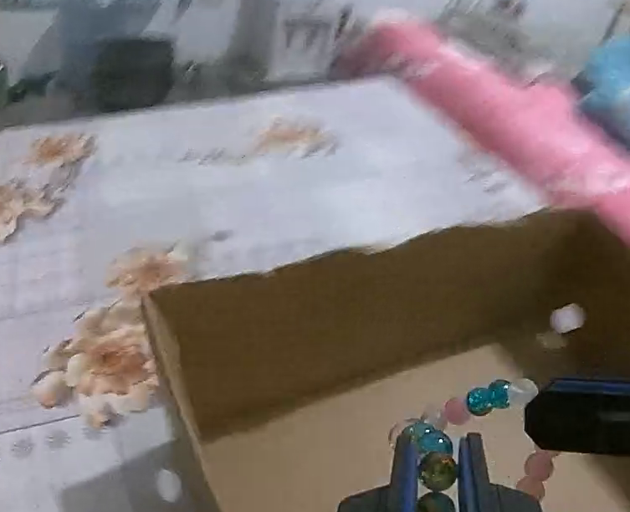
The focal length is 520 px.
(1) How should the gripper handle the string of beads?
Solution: Grip it gently by a bead and lift slowly so the string doesn't snap or snag.
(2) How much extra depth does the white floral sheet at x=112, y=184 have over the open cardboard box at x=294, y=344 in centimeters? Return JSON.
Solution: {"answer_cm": 21.7}
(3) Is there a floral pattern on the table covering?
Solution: Yes, there is.
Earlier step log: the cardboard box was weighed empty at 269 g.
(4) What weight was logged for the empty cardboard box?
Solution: The empty cardboard box was logged at 269 g.
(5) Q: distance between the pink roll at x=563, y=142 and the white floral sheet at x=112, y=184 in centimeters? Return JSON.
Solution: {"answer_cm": 53.7}
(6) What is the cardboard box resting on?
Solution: The flower-patterned table covering.
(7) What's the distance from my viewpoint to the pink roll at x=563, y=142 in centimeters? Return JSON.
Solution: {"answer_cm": 60.4}
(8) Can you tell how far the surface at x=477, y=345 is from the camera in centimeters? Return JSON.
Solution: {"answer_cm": 35.5}
